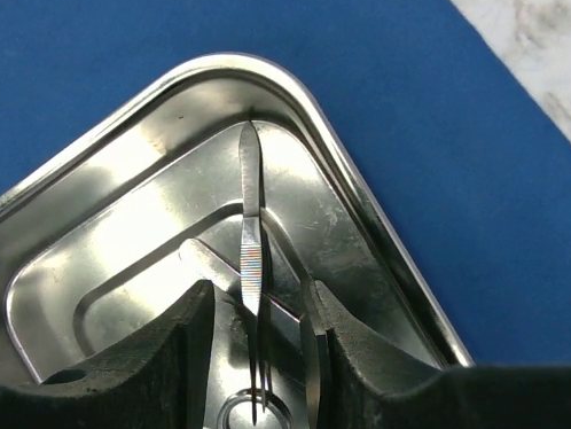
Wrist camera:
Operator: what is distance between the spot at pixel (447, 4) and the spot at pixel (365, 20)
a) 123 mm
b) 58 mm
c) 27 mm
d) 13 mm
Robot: c
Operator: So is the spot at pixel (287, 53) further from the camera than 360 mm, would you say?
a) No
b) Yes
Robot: a
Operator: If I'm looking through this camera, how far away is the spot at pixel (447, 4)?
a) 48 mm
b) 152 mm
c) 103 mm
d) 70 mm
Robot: b
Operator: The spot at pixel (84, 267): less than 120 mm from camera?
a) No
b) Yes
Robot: a
